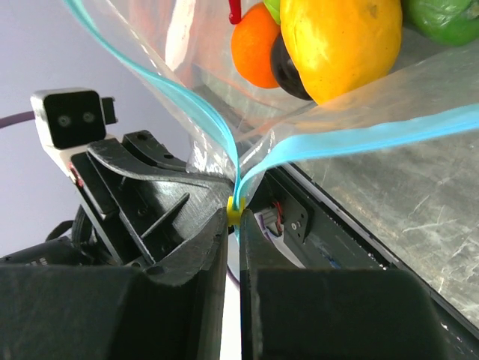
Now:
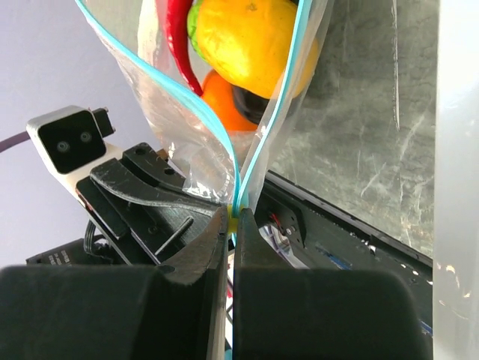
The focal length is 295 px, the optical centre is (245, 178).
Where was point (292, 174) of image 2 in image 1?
[320, 177]
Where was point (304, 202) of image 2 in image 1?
[321, 205]
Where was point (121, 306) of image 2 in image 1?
on the gripper
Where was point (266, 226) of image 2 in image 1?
[263, 211]
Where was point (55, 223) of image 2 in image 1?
[16, 152]
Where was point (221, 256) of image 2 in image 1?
on the gripper
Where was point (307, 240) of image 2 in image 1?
[309, 238]
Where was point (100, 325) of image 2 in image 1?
on the gripper
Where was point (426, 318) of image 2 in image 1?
hidden
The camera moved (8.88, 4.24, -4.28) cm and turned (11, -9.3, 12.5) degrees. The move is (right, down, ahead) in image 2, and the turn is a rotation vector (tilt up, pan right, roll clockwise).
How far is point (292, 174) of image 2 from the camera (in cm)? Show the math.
Match in image 1: (320, 177)
Lens distortion: small
Corrected for the turn = (320, 177) rotated by (-11, 9.3, -12.5) degrees = (379, 213)
Shift in x = 379 - 292 = 87 px
Pixels from centre = 379 - 245 = 134 px
Depth = (focal length · move right - pixels from centre · move ahead) / shift = (295 · 8.88 - 134 · (-4.28)) / 87 = (2619.6 - (-573.52)) / 87 = 3193.12 / 87 = 36.7 cm
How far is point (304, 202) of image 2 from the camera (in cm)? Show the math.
Match in image 1: (321, 205)
Lens distortion: small
Corrected for the turn = (321, 205) rotated by (-11, 9.3, -12.5) degrees = (389, 242)
Shift in x = 389 - 304 = 85 px
Pixels from centre = 389 - 245 = 144 px
Depth = (focal length · move right - pixels from centre · move ahead) / shift = (295 · 8.88 - 144 · (-4.28)) / 85 = (2619.6 - (-616.32)) / 85 = 3235.92 / 85 = 38.1 cm
